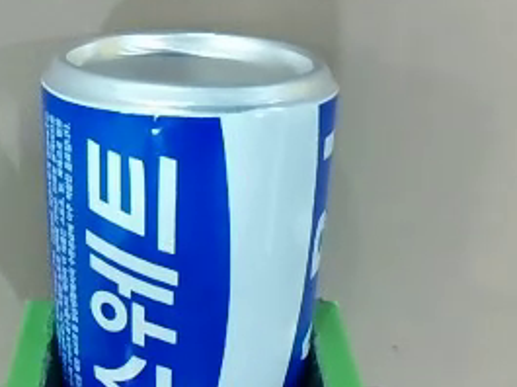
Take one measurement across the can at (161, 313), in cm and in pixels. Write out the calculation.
True size ≈ 4.4 cm
Endpoints: (55, 313), (315, 313)
Size in the image = 315 - 55 = 260 px
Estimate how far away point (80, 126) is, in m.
0.10
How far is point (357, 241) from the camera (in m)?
0.17
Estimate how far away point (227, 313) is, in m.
0.11
